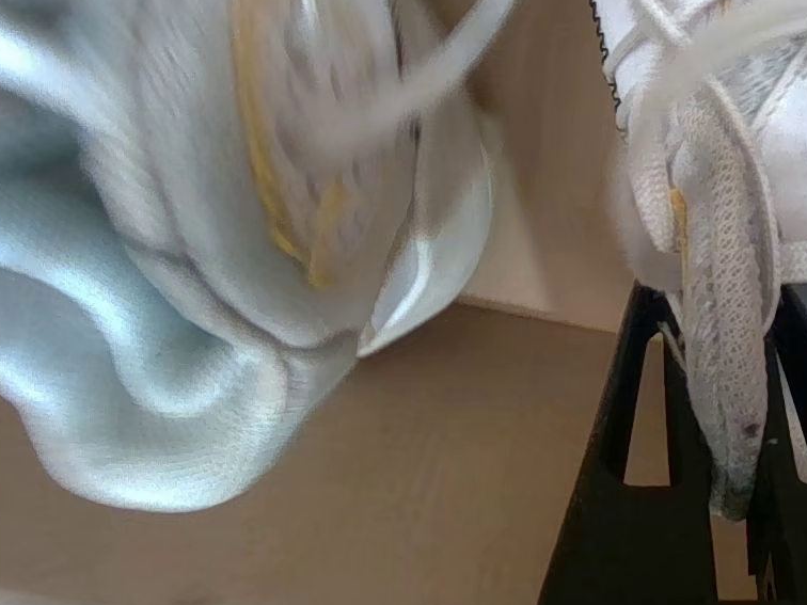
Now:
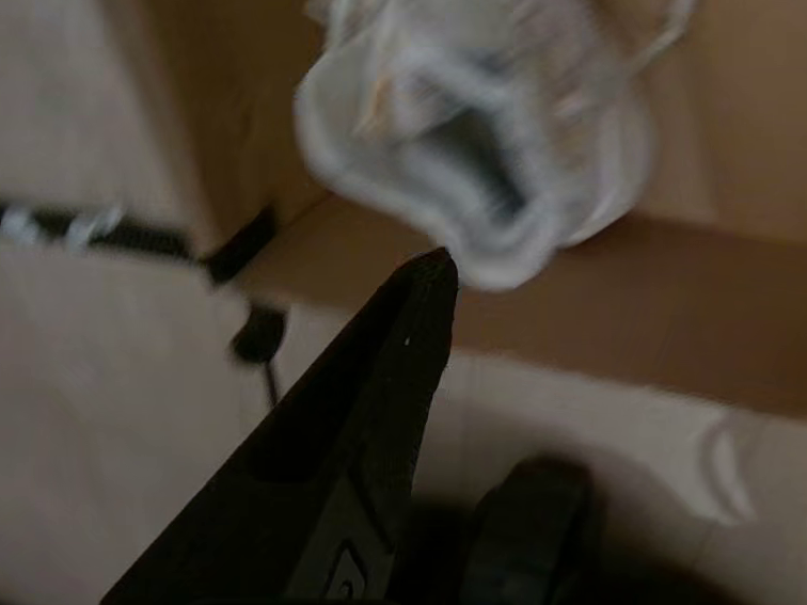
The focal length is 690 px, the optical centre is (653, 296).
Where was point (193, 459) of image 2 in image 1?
out of view
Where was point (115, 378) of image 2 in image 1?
out of view
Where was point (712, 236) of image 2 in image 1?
[583, 338]
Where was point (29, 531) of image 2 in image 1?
out of view
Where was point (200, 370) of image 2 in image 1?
out of view
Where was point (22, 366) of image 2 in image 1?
out of view
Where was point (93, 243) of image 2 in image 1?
out of view
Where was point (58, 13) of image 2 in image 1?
out of view
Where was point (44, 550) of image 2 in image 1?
out of view
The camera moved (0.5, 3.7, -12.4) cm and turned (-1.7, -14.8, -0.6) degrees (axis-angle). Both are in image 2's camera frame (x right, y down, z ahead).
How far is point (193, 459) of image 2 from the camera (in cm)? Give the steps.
Match in image 1: out of view, so can't triangulate
Depth by eye ≈ 67.6 cm
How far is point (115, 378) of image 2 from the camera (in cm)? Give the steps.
Match in image 1: out of view, so can't triangulate
Depth by eye ≈ 62.9 cm
